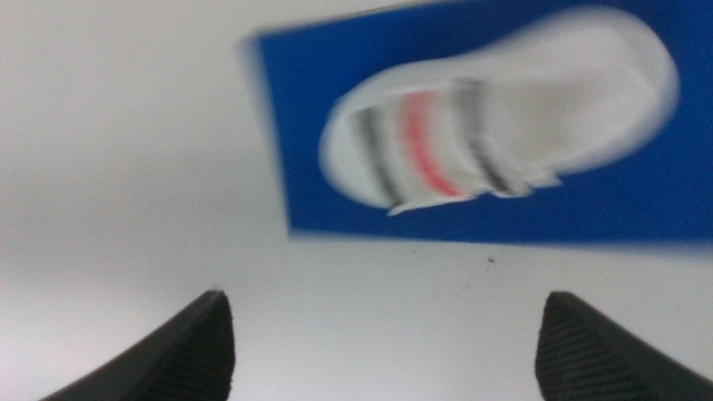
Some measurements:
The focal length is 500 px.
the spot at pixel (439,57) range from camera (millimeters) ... 207
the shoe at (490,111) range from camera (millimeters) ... 186
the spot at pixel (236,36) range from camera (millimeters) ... 231
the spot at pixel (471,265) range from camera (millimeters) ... 232
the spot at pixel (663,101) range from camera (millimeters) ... 193
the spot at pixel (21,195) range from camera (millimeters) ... 286
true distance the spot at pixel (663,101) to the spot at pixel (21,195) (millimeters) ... 321
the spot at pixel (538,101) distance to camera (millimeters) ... 184
